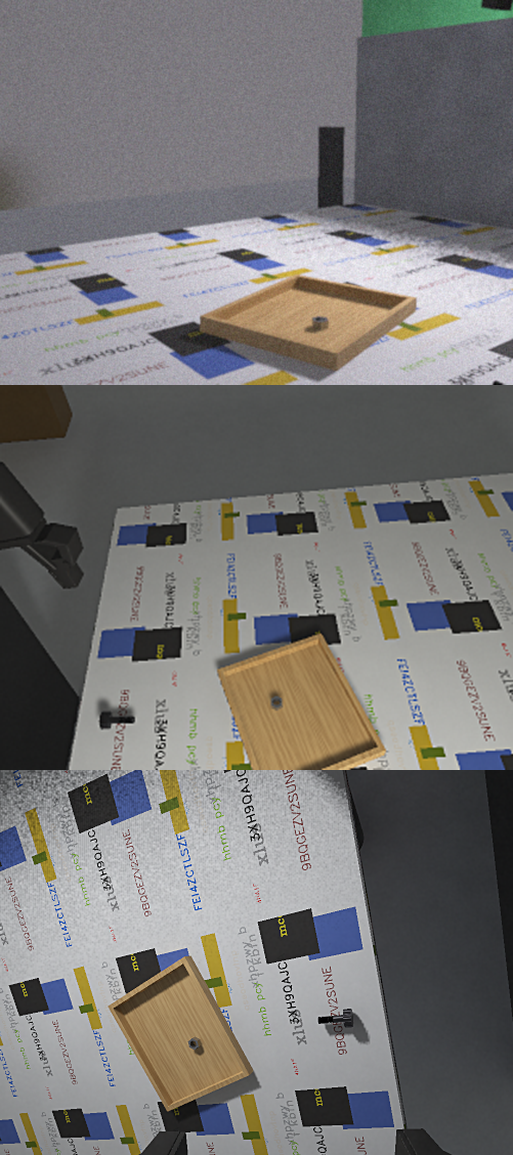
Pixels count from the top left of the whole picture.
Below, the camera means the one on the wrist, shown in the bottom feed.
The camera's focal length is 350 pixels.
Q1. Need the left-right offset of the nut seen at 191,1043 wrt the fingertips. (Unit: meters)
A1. left 0.117m

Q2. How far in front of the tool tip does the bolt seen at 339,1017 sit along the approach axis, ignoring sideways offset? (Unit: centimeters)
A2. 21.5cm

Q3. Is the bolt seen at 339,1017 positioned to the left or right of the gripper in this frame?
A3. right

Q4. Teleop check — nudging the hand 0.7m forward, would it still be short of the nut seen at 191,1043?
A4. no

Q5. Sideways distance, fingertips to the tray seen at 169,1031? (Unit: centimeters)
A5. left 14.7cm

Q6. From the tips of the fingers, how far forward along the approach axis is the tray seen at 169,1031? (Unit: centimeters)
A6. 28.2cm

